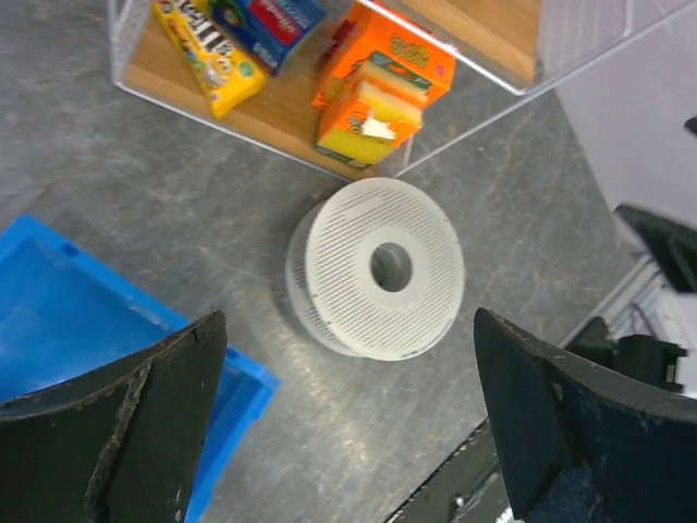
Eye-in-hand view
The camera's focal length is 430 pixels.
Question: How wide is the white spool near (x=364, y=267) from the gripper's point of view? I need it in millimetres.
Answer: It's about 208 mm across.

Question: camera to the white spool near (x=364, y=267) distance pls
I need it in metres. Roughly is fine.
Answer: Estimated at 0.45 m.

